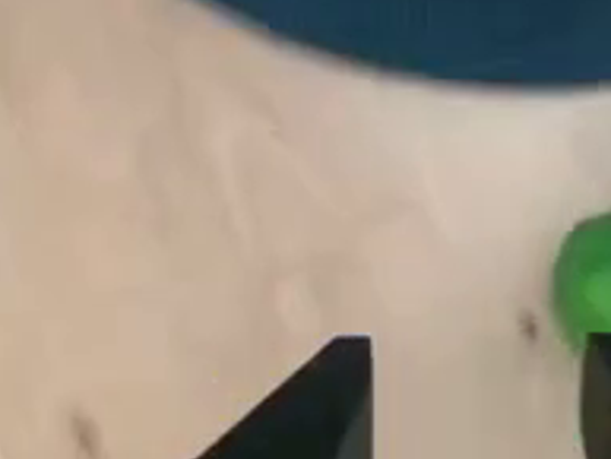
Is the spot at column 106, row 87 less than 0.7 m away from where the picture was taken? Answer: yes
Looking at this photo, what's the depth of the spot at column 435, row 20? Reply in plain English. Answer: The spot at column 435, row 20 sits about 0.277 m away.
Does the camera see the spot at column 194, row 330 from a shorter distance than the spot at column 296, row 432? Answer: no
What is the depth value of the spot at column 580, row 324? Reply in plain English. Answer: Maybe 0.235 m.
